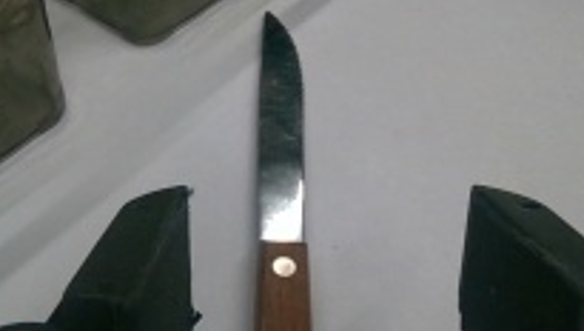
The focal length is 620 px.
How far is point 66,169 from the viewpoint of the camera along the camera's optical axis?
180 mm

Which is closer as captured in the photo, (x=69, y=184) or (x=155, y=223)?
(x=155, y=223)

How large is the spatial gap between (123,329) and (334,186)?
0.406 feet

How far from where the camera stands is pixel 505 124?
0.215 metres

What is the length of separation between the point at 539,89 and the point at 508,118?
0.074 ft

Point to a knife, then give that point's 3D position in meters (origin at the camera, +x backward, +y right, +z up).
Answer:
(283,281), at (-0.155, -0.002, -0.029)

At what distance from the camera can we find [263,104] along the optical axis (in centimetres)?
20.4

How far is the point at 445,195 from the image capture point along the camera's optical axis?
19.1 cm

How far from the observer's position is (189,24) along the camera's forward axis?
230mm

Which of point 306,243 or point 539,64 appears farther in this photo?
point 539,64

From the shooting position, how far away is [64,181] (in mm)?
178

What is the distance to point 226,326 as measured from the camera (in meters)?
0.154

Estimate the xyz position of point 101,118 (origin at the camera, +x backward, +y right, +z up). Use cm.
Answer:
(-19.5, -6.1, 1.5)

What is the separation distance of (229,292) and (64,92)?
0.297 feet

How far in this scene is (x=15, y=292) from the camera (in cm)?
15.3

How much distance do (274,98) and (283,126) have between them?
0.014 m

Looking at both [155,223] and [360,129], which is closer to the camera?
[155,223]

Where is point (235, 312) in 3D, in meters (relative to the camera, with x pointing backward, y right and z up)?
(-0.157, -0.015, -0.038)
